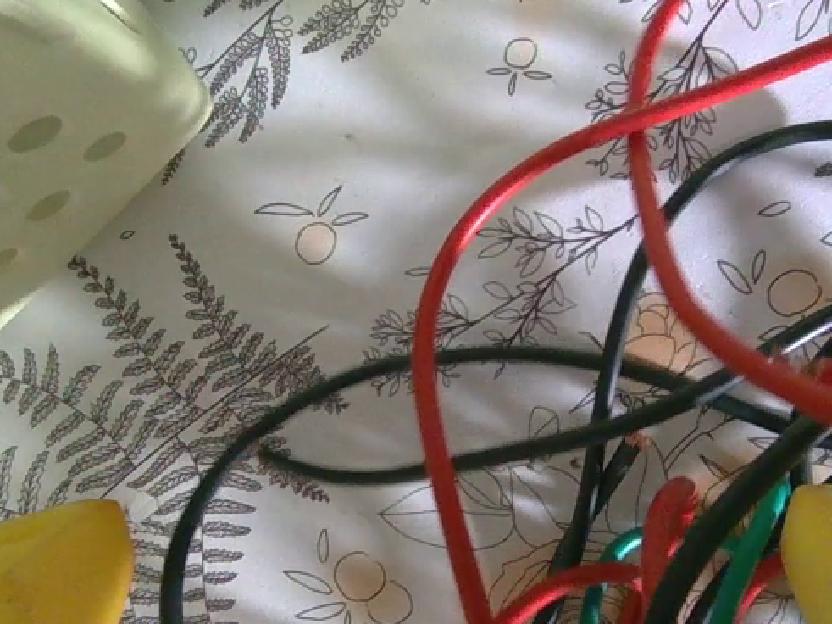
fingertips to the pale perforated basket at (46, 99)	82 mm.
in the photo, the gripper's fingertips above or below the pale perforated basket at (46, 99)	Below.
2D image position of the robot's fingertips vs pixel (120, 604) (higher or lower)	Higher.
